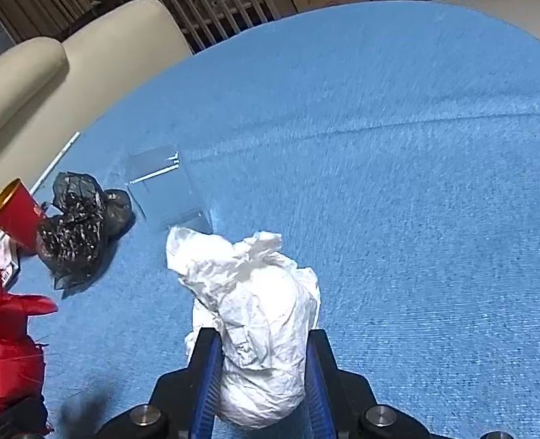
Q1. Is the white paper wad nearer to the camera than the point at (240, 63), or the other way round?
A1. the white paper wad

